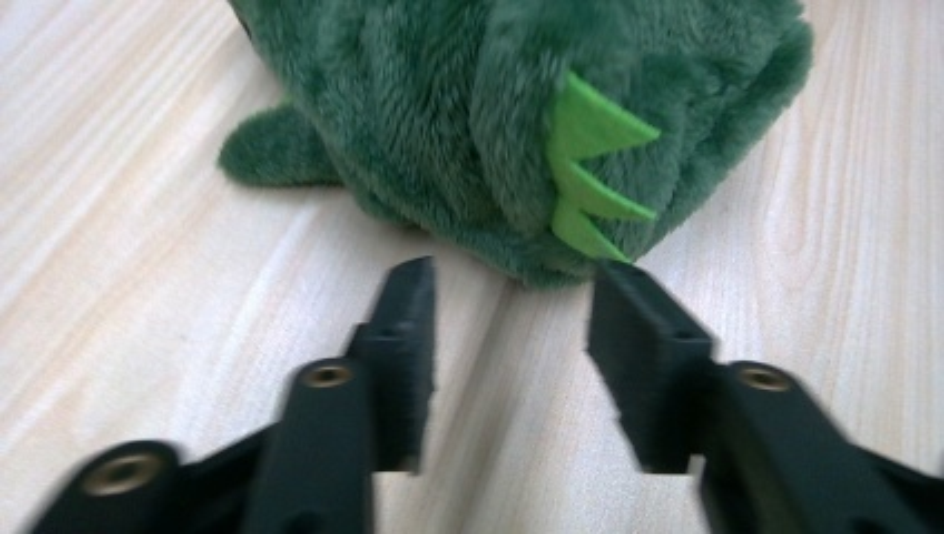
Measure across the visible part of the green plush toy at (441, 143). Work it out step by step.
Actual size ≈ 15.9 cm
Opposite edges: (225, 143), (751, 143)
Apparent size = 751 − 225 = 526 px
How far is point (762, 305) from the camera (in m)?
0.16
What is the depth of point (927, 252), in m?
0.17
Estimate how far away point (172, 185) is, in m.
0.16
